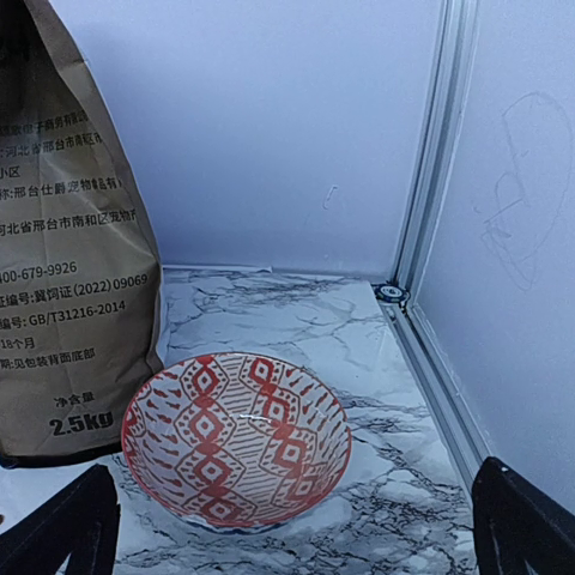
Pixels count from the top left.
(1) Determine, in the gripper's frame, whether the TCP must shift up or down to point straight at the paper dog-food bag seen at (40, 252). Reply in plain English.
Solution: In the end effector's frame, pointing straight at the paper dog-food bag seen at (40, 252) requires the gripper to move up.
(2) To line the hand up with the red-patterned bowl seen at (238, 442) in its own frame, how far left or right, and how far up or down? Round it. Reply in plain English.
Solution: To line the gripper up with the red-patterned bowl seen at (238, 442) in its own frame, it should move 0.03m left and 0.11m down.
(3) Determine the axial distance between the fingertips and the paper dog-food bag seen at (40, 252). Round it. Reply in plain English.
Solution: Measured along the approach axis, the fingertips are short of the paper dog-food bag seen at (40, 252) by 0.10m.
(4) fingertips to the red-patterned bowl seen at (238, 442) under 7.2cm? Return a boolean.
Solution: false
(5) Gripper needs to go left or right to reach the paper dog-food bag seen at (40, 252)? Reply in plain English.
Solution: Relative to my fingers, the paper dog-food bag seen at (40, 252) is on my left.
